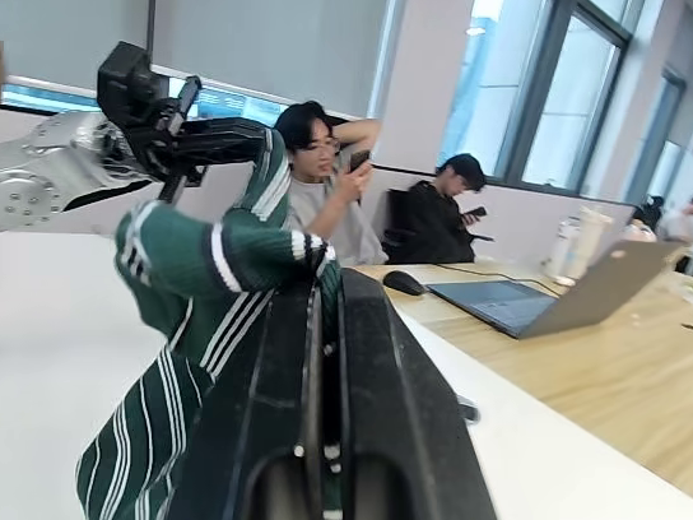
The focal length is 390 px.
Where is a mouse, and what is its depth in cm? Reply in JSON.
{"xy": [400, 281], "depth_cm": 86.8}
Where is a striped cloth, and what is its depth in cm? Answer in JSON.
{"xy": [203, 281], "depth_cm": 8.6}
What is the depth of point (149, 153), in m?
0.311
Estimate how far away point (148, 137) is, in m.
0.303
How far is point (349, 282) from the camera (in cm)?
8.1
